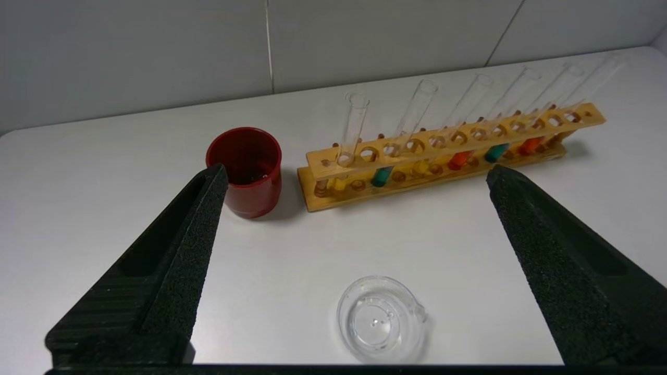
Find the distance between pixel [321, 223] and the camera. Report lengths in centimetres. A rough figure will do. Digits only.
44
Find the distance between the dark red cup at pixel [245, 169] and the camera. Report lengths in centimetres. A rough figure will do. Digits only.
44
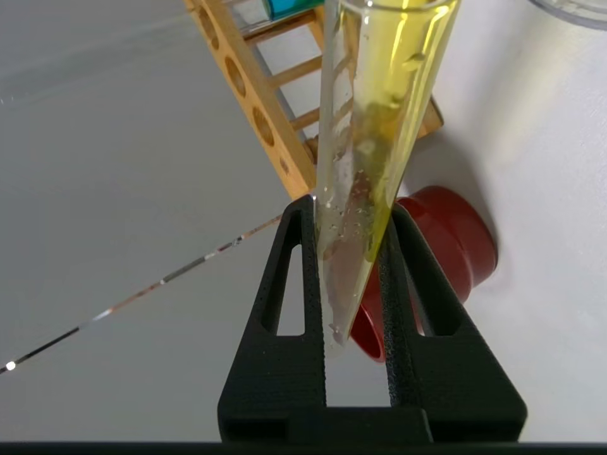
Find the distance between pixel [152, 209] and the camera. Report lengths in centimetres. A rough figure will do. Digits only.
40
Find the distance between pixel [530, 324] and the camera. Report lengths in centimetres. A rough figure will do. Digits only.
25
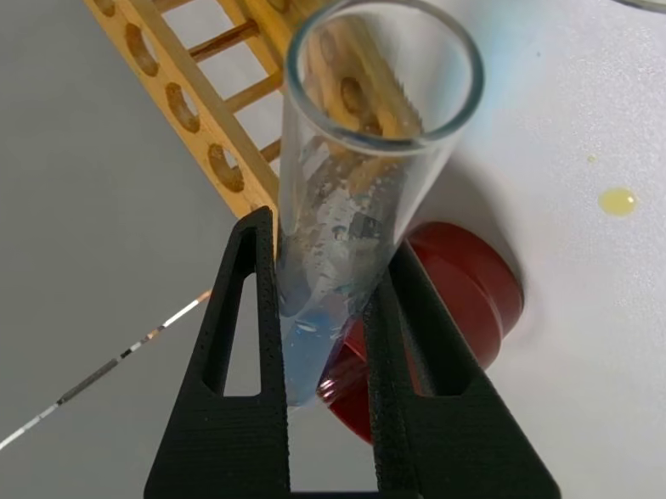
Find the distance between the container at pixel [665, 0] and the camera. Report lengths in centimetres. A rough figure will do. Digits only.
13
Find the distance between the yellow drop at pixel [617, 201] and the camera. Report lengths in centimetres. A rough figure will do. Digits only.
21
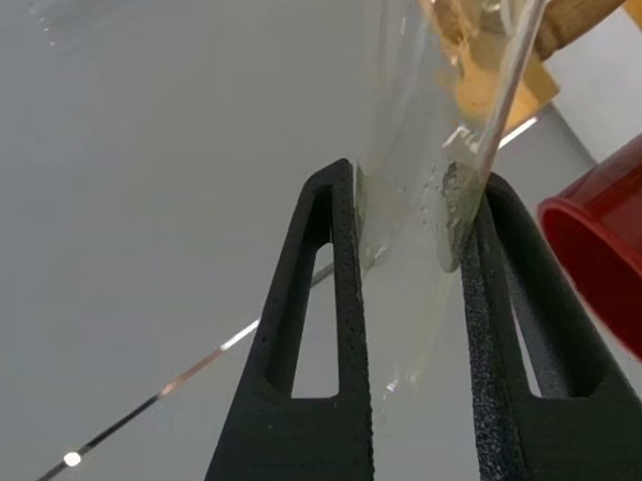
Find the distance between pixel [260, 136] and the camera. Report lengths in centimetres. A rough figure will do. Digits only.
42
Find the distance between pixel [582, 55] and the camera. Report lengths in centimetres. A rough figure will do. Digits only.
34
